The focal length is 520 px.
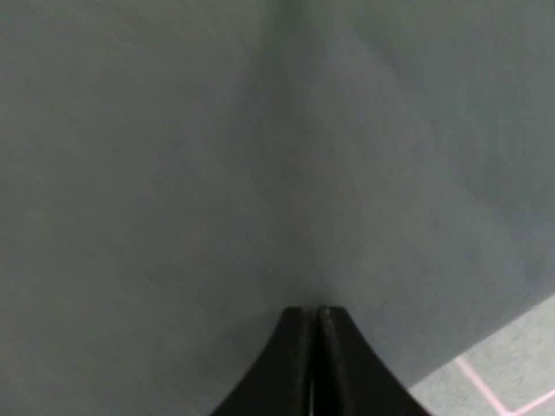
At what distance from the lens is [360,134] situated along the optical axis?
0.13m

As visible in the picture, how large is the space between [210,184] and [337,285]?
4.4 cm

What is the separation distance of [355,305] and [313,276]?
0.051ft

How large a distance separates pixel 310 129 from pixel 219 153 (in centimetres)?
2.3

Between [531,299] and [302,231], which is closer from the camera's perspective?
[302,231]

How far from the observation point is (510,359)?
168mm

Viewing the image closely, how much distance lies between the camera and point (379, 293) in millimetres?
145

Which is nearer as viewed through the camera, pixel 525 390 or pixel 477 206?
pixel 477 206

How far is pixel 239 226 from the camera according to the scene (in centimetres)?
13.3

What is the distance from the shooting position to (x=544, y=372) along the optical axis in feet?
0.56

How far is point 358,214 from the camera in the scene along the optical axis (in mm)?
135

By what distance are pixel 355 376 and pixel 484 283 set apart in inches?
3.24

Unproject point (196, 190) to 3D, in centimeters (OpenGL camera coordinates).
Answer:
(-2.0, 0.4, -12.9)

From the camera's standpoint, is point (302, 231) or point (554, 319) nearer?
point (302, 231)

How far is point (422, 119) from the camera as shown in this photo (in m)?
0.13

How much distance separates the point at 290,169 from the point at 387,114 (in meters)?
0.03

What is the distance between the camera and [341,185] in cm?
13.1

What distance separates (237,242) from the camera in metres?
0.13

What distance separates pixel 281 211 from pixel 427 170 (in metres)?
0.04

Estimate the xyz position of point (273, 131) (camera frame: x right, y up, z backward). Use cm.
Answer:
(-0.1, 1.8, -12.6)

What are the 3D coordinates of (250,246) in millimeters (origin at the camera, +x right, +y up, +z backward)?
(-7, -10, -135)
